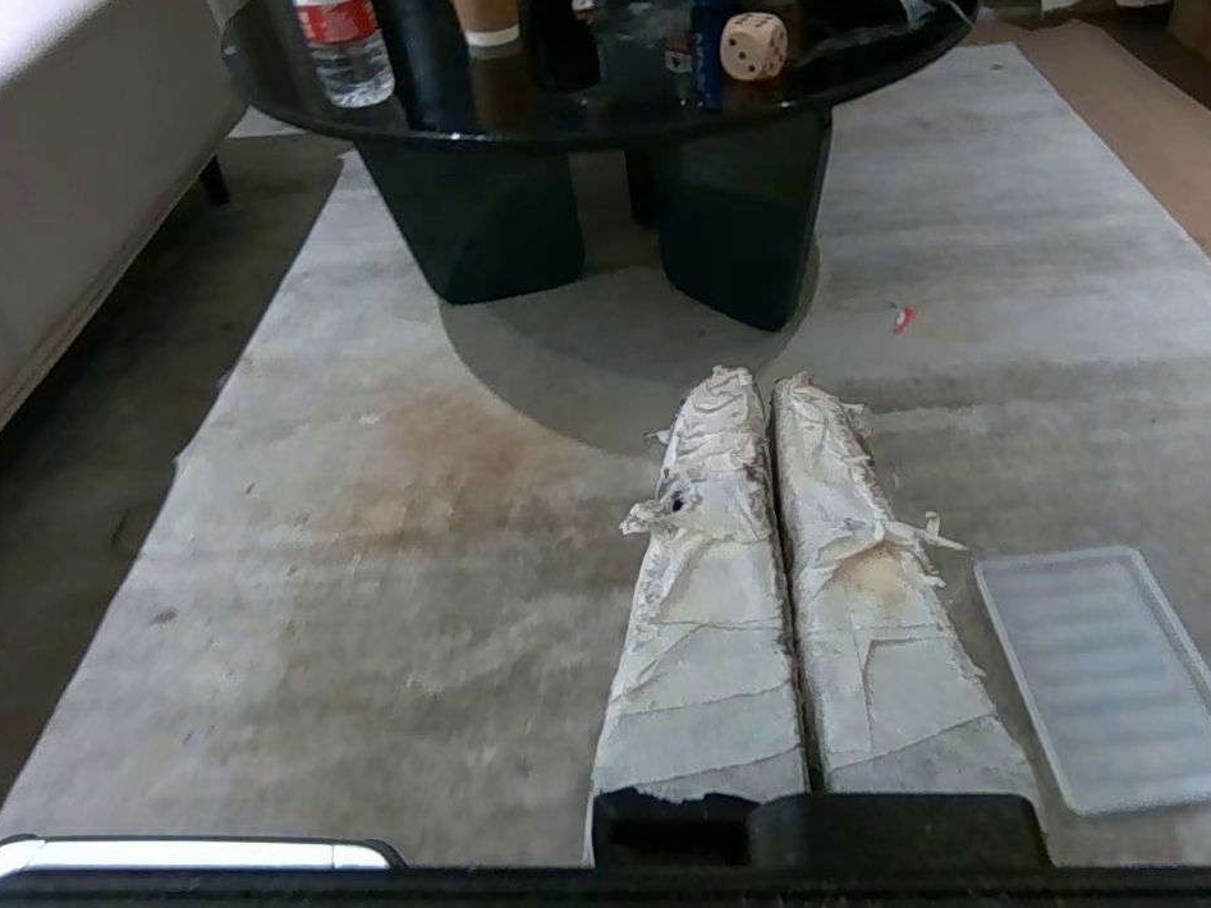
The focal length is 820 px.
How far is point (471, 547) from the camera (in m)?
0.96
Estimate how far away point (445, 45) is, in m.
0.93
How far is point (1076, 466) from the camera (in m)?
1.00
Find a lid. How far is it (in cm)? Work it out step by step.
Position in the image: (1120, 679)
Opposite edges: (1070, 552), (1173, 805)
Size in pixels = sqrt((1173 - 1070)^2 + (805 - 552)^2) = 273 px
Physical size: about 27.1 cm
Depth = focal length * physical size / size in pixels = 820 * 27.1 / 273 = 81.4 cm
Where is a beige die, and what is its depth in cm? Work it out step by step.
Position in the image: (755, 44)
Opposite edges: (720, 46), (788, 46)
Size in pixels = 788 - 720 = 68 px
Physical size: about 6.6 cm
Depth = focal length * physical size / size in pixels = 820 * 6.6 / 68 = 79.6 cm
